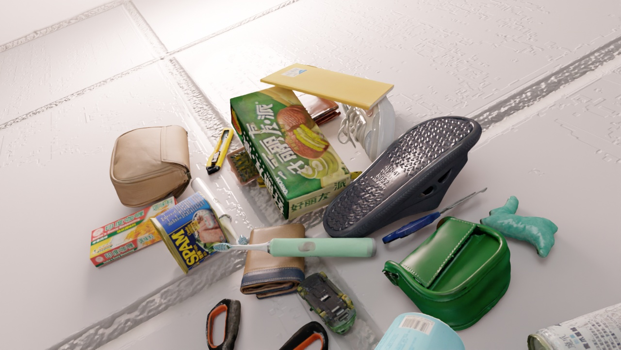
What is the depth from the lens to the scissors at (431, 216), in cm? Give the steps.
Opposite edges: (383, 242), (486, 187)
Physical size parallel to the image plane ≈ 16.5 cm
Size in pixels = sqrt((486 - 383)^2 + (242 - 187)^2) = 117 px
Focal length ≈ 450 px
Depth = focal length * physical size / size in pixels = 450 * 16.5 / 117 = 63.5 cm
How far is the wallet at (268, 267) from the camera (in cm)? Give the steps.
Opposite edges: (272, 226), (272, 296)
Physical size parallel to the image plane ≈ 10.1 cm
Size in pixels = 296 - 226 = 70 px
Depth = focal length * physical size / size in pixels = 450 * 10.1 / 70 = 64.9 cm
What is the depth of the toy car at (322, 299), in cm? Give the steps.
Opposite edges: (305, 278), (351, 326)
Physical size parallel to the image plane ≈ 8.5 cm
Size in pixels = sqrt((351 - 305)^2 + (326 - 278)^2) = 66 px
Depth = focal length * physical size / size in pixels = 450 * 8.5 / 66 = 58.0 cm
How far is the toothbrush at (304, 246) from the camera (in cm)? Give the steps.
Opposite edges: (212, 247), (376, 247)
Physical size parallel to the image plane ≈ 22.6 cm
Size in pixels = 376 - 212 = 164 px
Depth = focal length * physical size / size in pixels = 450 * 22.6 / 164 = 62.0 cm
